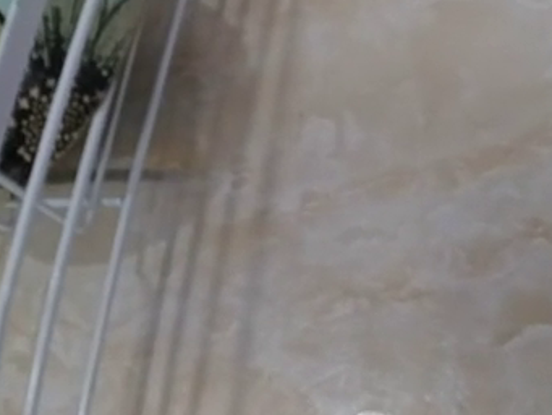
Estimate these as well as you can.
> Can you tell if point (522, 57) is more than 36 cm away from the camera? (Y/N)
N
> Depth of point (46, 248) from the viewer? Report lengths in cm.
30.5 cm
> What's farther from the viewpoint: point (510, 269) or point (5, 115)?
point (510, 269)
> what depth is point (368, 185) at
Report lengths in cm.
27.3 cm
